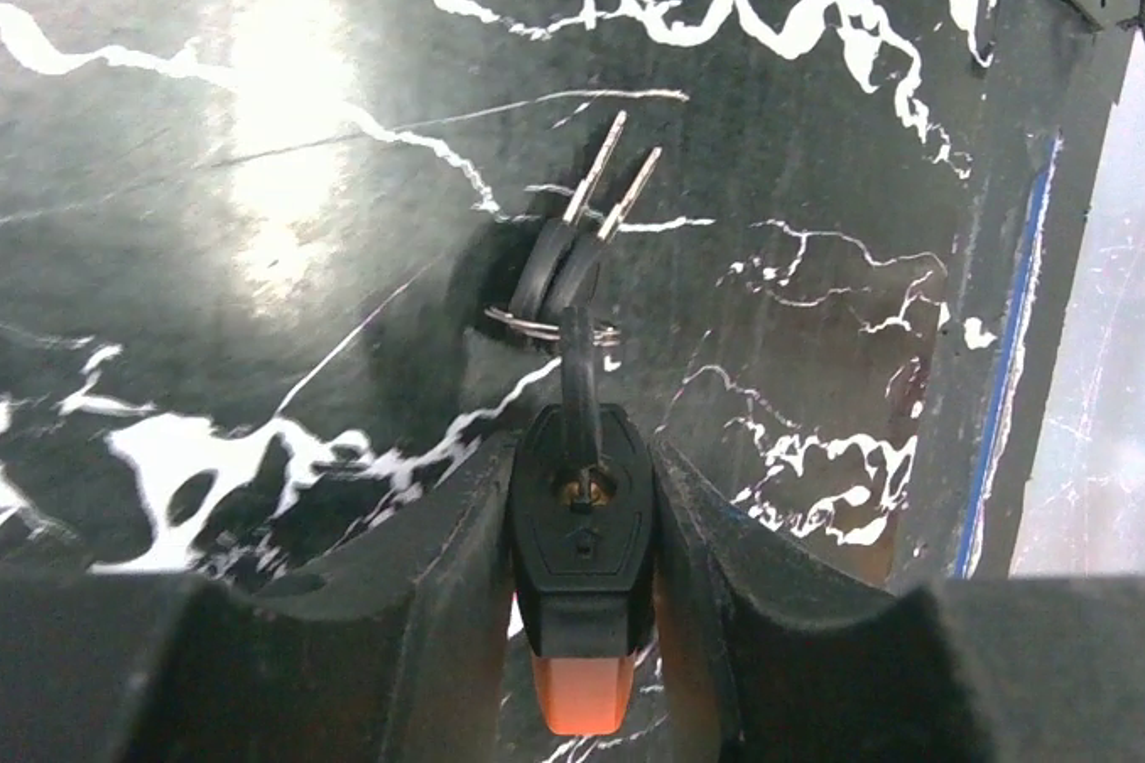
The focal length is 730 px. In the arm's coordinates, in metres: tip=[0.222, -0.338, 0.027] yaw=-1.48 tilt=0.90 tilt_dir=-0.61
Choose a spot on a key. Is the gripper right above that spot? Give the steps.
Key: pixel (576, 367)
Spot straight below the gripper: (545, 437)
Error right in the image ≈ -0.013 m (as if seen from straight overhead; perspective puts the point's pixel right of the landing spot)
Error up in the image ≈ 0.023 m
Image right, in the arm's axes = (cos(yaw), sin(yaw)) = (cos(-1.48), sin(-1.48)) = (0.091, -0.996)
Image up, in the arm's axes = (-sin(yaw), cos(yaw)) = (0.996, 0.091)
Move = error right × image right + error up × image up = -0.013 × (0.091, -0.996) + 0.023 × (0.996, 0.091) = (0.022, 0.015) m
New position = tip + move = (0.222, -0.338) + (0.022, 0.015) = (0.244, -0.323) m
Length of the move = √(0.022² + 0.015²) = 0.027 m
Lined up (within 0.02 m)? 0.027 ≥ 0.02, so no
